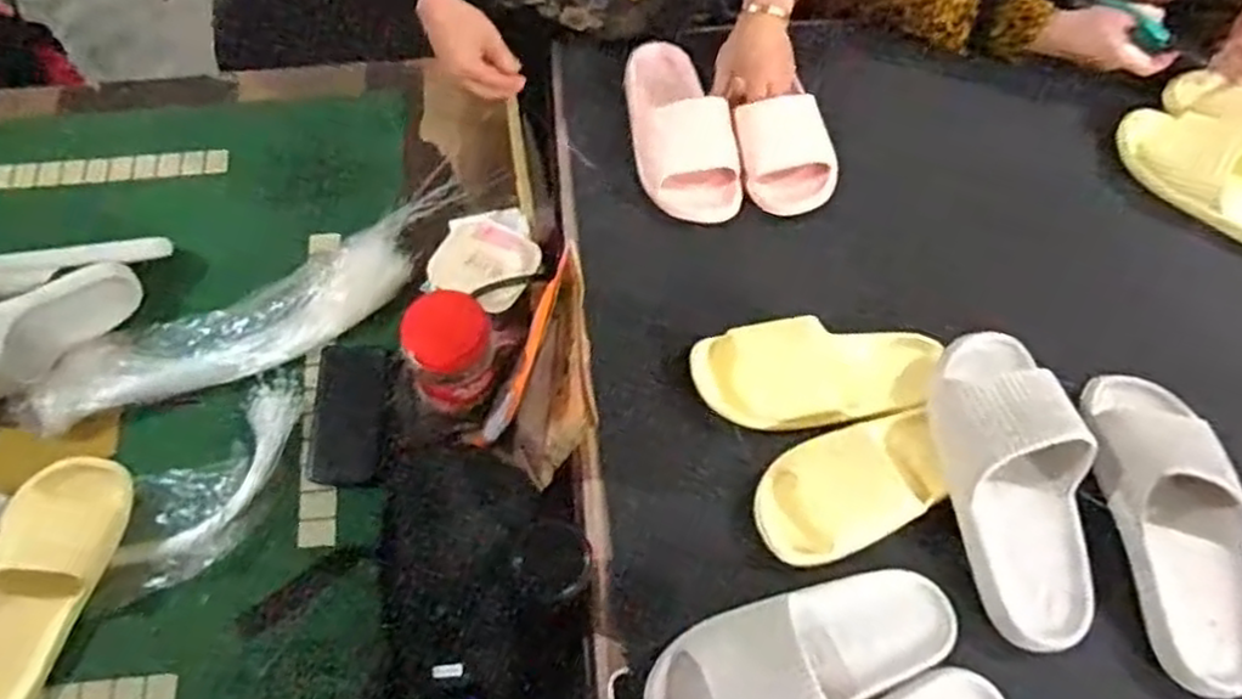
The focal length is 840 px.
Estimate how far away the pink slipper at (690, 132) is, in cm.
96.8
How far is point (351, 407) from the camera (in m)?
0.916
